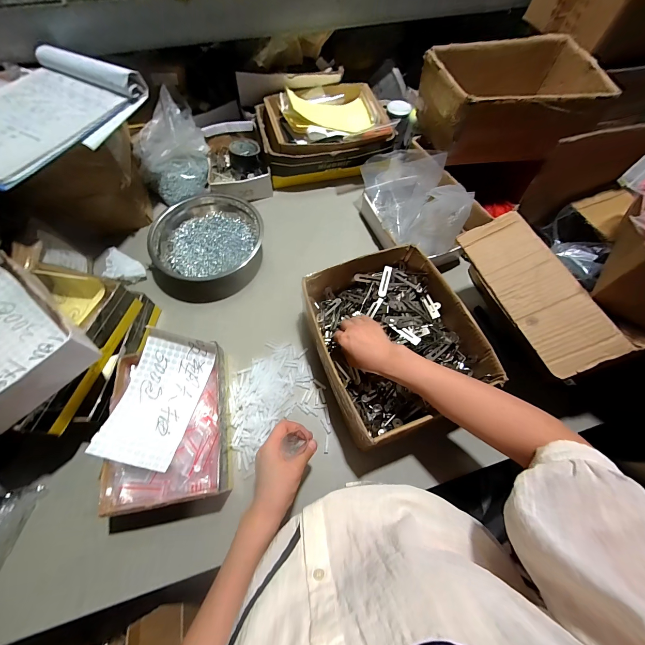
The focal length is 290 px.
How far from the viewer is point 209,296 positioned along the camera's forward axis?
2.146 feet

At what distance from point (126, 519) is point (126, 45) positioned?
3.126 feet

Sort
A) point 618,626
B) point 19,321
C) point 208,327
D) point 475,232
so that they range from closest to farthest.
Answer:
point 618,626 < point 19,321 < point 475,232 < point 208,327

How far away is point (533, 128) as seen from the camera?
601 millimetres

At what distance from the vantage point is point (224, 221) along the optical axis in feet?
2.371

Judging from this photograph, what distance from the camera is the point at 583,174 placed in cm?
53.3

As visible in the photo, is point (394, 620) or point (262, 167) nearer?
point (394, 620)

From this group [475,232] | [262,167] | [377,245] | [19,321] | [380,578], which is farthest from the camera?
[262,167]

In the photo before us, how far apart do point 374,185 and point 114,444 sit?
0.741 meters

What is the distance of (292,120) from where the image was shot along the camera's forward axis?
71.9 centimetres

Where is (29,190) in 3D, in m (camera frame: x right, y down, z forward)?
(-0.527, -0.237, 0.519)

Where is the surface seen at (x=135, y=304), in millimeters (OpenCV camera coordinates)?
(-347, -34, 535)

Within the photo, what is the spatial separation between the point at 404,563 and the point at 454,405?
0.683 feet

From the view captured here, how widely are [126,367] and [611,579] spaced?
0.640 meters

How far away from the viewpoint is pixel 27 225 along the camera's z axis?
1.765 feet

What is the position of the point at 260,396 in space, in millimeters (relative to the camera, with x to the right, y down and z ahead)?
(-118, 140, 549)

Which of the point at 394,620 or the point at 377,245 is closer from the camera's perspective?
the point at 394,620

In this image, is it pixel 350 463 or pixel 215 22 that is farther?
pixel 215 22

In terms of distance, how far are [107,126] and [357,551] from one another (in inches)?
29.73

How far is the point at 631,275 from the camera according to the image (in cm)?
52.9

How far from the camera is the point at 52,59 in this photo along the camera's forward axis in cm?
54.5

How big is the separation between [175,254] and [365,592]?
684mm

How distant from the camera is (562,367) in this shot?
0.422 m
